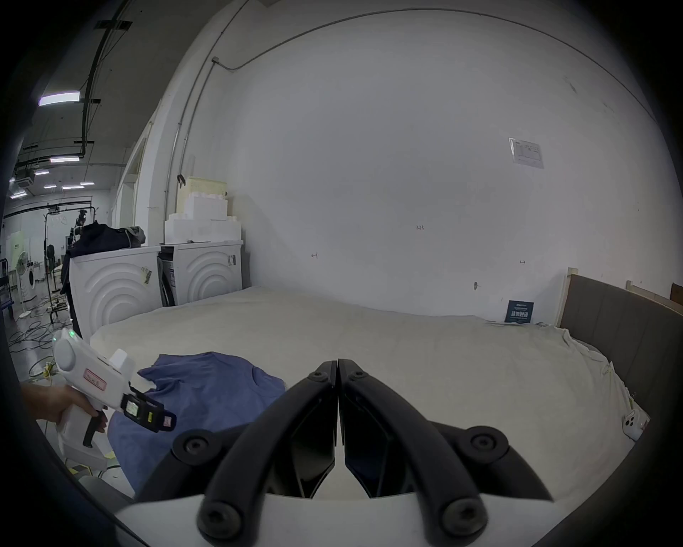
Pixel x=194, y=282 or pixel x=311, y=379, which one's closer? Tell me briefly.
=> It's pixel x=311, y=379.
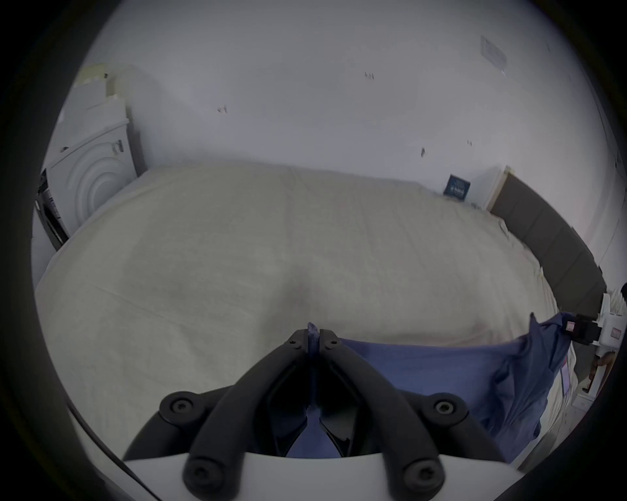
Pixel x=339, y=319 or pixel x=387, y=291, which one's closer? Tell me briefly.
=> It's pixel x=339, y=319.
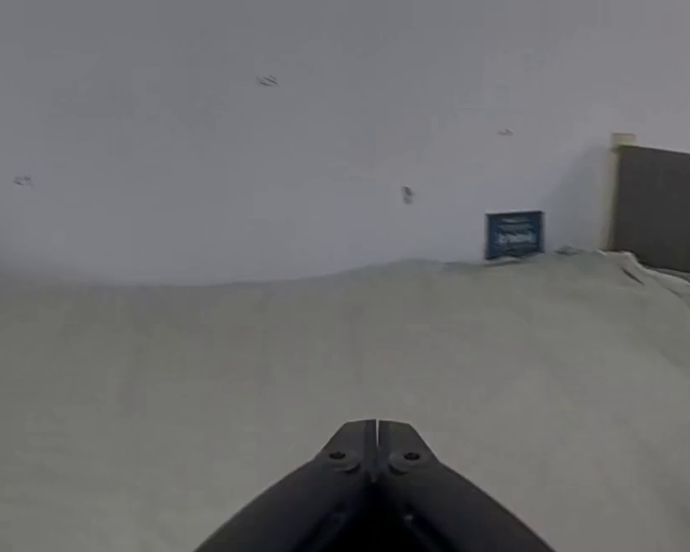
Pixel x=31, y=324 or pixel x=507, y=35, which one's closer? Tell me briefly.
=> It's pixel x=31, y=324.
